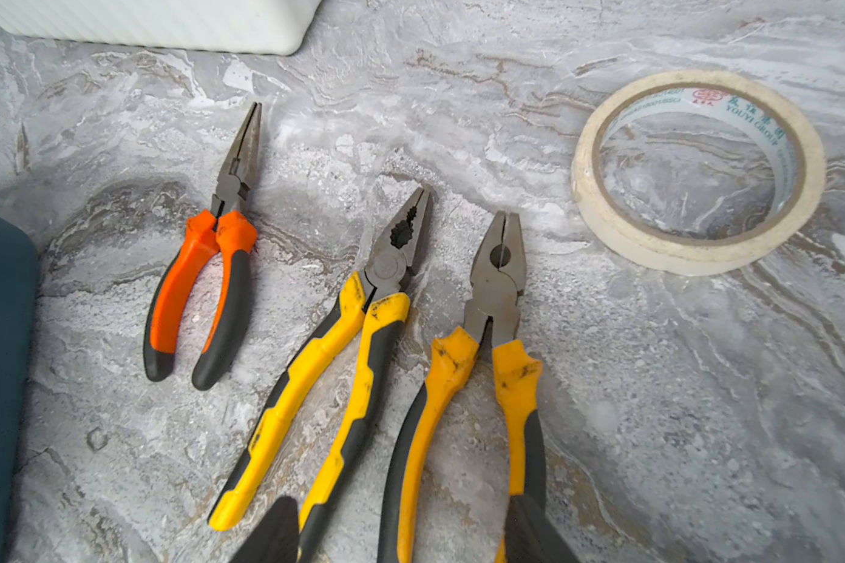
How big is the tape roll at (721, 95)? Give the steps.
Physical span ≈ 10.0 cm
Edges: (698, 70), (698, 275)
Span in the image = 275 − 70 = 205 px
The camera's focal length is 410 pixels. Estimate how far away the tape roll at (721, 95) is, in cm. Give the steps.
Distance from the camera = focal length × physical span / span in the image = 410 × 10.0 / 205 = 20.0 cm
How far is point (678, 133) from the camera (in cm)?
21.0
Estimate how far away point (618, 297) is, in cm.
18.9
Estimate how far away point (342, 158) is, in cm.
25.0
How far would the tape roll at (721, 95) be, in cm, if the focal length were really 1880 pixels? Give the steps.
Distance from the camera = focal length × physical span / span in the image = 1880 × 10.0 / 205 = 91.7 cm
